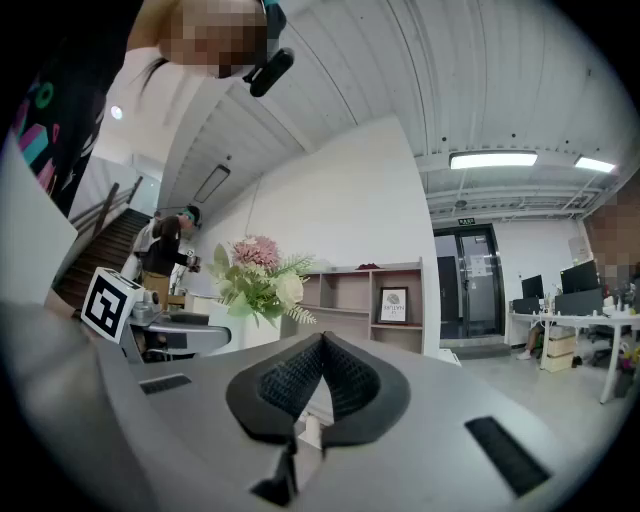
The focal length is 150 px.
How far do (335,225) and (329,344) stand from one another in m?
1.412

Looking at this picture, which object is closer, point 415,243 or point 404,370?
point 404,370

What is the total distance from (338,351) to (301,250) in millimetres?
1499

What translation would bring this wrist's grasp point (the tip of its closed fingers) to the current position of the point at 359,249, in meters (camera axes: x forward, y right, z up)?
(1.141, 0.339, 0.107)

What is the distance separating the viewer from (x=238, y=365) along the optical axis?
60mm

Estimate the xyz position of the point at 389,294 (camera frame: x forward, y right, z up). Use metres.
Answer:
(0.943, 0.464, -0.259)

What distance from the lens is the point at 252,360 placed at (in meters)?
0.067

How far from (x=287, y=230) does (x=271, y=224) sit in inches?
14.60

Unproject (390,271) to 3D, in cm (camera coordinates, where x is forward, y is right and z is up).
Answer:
(100.3, 49.5, -11.0)

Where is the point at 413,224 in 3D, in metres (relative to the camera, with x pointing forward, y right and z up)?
(1.083, 0.745, 0.250)

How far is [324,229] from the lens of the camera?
4.935ft

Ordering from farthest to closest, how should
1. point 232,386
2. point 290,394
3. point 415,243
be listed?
1. point 415,243
2. point 290,394
3. point 232,386

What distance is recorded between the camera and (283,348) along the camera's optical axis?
0.082 meters

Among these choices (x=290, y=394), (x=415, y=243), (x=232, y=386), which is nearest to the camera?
(x=232, y=386)

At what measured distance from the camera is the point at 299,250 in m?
1.583

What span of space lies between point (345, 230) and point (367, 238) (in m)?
0.232

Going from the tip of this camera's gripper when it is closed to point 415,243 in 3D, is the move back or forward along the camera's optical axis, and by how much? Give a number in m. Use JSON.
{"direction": "forward", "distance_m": 0.927}

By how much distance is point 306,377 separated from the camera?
0.266ft

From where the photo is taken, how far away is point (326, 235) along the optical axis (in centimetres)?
146.6

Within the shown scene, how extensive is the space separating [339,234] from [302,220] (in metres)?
0.540

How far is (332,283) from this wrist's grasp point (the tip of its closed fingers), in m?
1.126

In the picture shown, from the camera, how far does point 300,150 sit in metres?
2.397

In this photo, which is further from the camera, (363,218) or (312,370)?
(363,218)

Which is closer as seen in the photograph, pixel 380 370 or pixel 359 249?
pixel 380 370

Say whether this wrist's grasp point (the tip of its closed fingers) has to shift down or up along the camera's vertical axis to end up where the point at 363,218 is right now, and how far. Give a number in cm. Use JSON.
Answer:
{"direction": "up", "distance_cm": 39.2}

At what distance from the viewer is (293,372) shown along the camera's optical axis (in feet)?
0.236

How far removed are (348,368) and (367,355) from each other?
0.047ft
